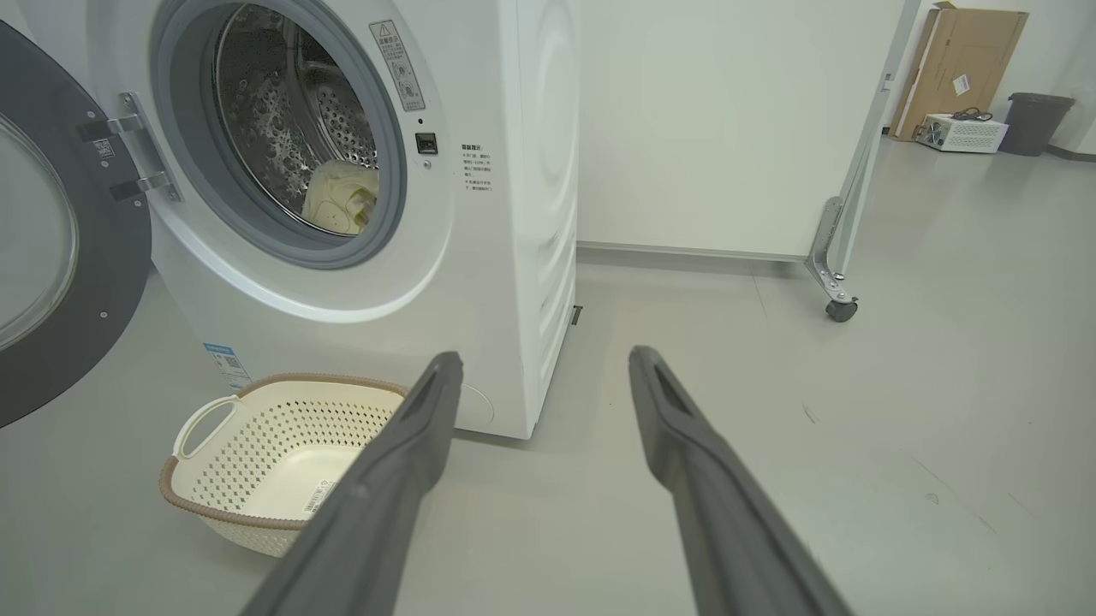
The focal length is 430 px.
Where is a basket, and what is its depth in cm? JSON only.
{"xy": [253, 482], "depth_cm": 63.8}
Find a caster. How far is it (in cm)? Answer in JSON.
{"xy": [839, 310], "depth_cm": 96.9}
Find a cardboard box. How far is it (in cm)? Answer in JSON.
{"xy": [968, 35], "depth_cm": 217.6}
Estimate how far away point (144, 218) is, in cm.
53.9
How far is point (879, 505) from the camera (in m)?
0.598
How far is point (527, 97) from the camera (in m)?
0.454
